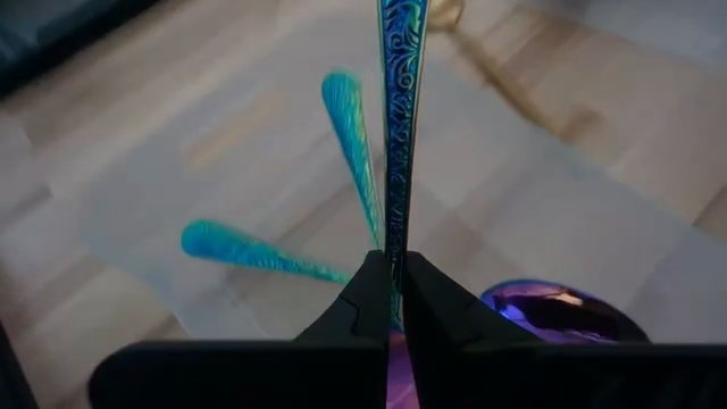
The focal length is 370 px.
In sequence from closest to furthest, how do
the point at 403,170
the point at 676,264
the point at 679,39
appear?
1. the point at 403,170
2. the point at 676,264
3. the point at 679,39

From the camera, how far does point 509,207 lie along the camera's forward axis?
0.205m

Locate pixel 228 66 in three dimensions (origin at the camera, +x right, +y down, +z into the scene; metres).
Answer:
(-0.099, -0.102, 0.263)

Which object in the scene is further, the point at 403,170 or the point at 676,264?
the point at 676,264

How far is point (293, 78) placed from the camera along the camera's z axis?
25.4 cm

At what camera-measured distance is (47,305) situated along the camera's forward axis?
0.202 meters

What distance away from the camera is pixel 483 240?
0.650 ft

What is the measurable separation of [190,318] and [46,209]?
124 millimetres

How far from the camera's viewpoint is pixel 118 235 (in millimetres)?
215

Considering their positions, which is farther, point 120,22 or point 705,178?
point 120,22

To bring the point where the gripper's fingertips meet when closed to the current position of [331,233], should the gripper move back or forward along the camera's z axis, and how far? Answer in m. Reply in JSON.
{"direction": "forward", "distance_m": 0.097}

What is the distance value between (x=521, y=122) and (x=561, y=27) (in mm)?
89

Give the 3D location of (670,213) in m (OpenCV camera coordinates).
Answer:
(0.165, 0.003, 0.197)

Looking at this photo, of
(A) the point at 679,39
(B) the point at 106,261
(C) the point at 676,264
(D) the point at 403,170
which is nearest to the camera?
(D) the point at 403,170

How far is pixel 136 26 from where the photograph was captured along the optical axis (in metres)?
0.288

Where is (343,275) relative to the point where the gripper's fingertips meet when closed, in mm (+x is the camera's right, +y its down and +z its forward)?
(-22, 17, 87)

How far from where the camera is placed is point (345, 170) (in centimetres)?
22.2

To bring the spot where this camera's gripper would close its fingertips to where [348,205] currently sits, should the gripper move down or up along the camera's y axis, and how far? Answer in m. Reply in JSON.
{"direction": "up", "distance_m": 0.021}

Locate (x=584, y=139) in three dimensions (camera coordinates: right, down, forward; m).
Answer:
(0.131, -0.041, 0.219)

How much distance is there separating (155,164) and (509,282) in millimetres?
223

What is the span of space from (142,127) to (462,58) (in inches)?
8.77

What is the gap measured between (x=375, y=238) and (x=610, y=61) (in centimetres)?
19.7

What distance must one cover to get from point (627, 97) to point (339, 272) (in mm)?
210

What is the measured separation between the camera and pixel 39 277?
0.208 metres

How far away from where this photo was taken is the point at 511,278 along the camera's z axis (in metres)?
0.189

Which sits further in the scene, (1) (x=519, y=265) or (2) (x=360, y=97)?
(2) (x=360, y=97)

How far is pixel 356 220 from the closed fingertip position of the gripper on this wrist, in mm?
101
